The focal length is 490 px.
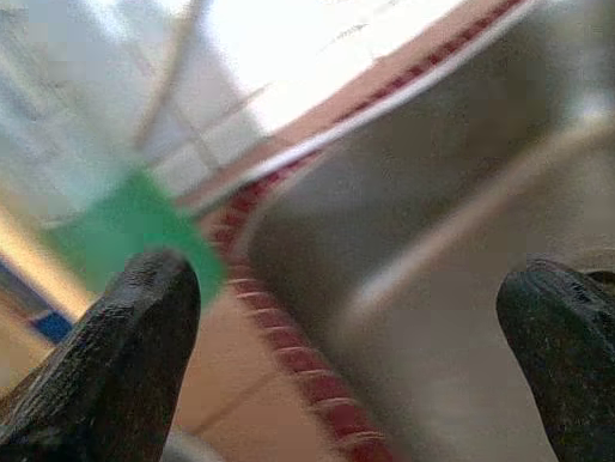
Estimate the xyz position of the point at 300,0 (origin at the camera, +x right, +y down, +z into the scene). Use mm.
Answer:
(-6, -204, 433)

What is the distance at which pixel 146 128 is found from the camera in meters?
0.410

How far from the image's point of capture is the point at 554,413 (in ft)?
0.265

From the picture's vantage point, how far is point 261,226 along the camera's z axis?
0.361 m

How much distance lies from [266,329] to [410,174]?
0.237 m

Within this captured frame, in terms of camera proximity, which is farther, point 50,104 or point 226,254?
point 226,254

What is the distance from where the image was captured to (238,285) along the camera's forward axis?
0.281 m

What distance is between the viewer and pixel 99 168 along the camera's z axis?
0.753ft

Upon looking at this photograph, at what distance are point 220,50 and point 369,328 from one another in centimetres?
26.9

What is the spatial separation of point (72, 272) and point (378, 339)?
0.245 meters

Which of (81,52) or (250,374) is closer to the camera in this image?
(250,374)

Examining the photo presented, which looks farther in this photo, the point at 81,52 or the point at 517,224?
the point at 517,224

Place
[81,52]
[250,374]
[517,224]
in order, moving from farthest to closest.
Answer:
[517,224] → [81,52] → [250,374]

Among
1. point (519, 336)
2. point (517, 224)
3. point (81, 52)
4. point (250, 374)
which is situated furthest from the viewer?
point (517, 224)

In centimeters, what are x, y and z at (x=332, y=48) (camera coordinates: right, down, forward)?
(2.3, -17.1, 45.7)

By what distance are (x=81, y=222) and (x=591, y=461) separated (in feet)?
0.734

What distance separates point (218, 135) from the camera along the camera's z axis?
0.438 metres

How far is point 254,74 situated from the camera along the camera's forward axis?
1.428ft

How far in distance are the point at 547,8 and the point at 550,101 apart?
8.3 centimetres

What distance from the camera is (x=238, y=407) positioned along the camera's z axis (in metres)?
0.200

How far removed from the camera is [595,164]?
1.450 feet

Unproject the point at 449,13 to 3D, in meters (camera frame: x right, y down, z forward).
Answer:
(0.142, -0.217, 0.484)

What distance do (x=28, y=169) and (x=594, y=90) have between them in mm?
468
